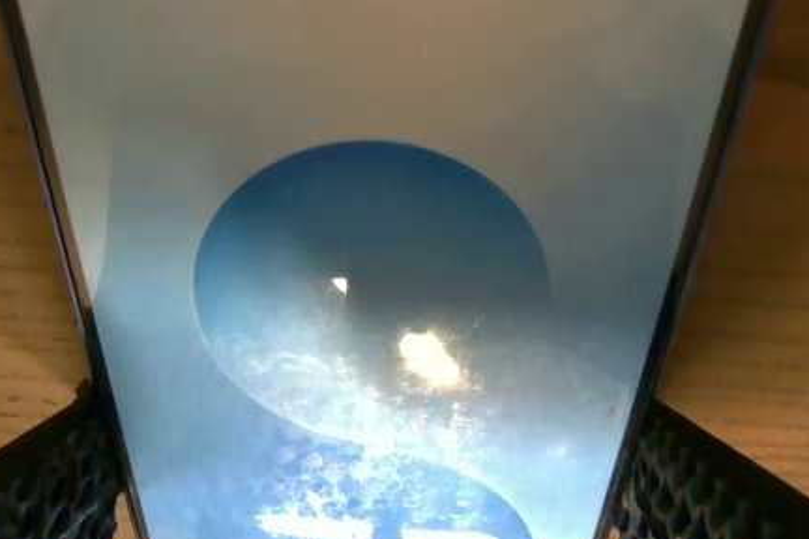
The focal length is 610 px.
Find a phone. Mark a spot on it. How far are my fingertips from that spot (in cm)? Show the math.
Where the fingertips would meet: at (365, 431), depth ≈ 9.5 cm
Phone: at (386, 81), depth ≈ 6.2 cm
Ahead = object depth - fingertip depth = 6.2 - 9.5 = -3.3 cm
Right of the fingertips ≈ 0.3 cm
Down from the fingertips ≈ -4.8 cm
Straight-line distance = √(ahead² + right² + down²) = √((-3.3)² + 0.3² + (-4.8)²) = 5.8 cm
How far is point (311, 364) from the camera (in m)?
0.077
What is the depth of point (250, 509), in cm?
8.8
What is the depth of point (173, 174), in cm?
6.8
